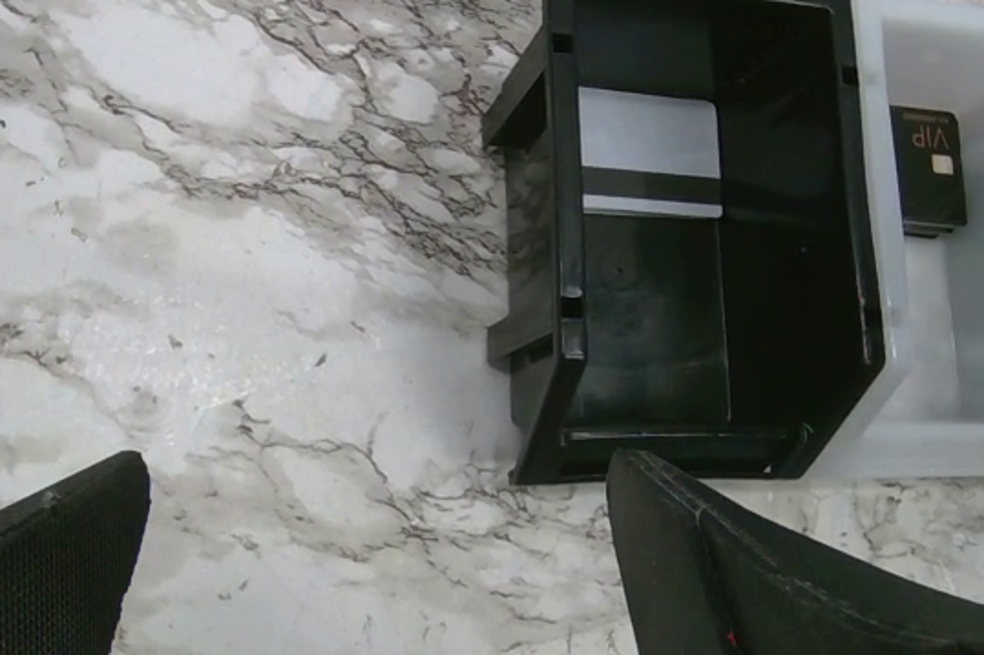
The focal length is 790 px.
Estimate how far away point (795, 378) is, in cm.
30.3
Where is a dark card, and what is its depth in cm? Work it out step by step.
Location: (928, 141)
Edge pixels: (924, 111), (936, 236)
Size in pixels = sqrt((936 - 924)^2 + (236 - 111)^2) = 126 px
Physical size: about 5.8 cm
Distance from the camera = focal length * physical size / size in pixels = 790 * 5.8 / 126 = 36.4 cm
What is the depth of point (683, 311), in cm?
34.2
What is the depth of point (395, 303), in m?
0.318
